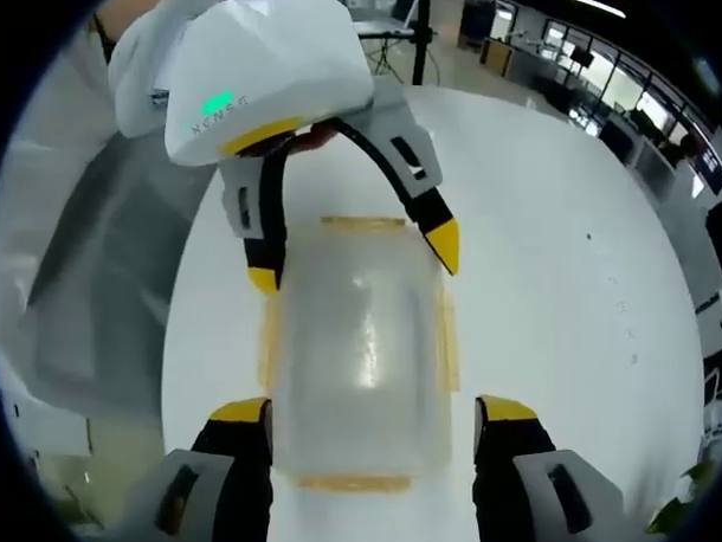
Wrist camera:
Q: Determine the distance from pixel (361, 162) to pixel (462, 146). (Unit: cm)
A: 18.1
Q: Distance from pixel (548, 204) to pixel (420, 110) (cm)?
A: 30.3
Q: Can you see whether pixel (462, 146) or pixel (548, 204) is farther from the camera?
A: pixel (462, 146)
Q: Which is the more faraway one, pixel (361, 162) or pixel (520, 372)?
A: pixel (361, 162)
Q: Tell me the distance from the camera to pixel (420, 110). (Unit: cm)
A: 42.4
Q: Out of pixel (165, 195) and pixel (405, 171), which is closer in?
A: pixel (405, 171)
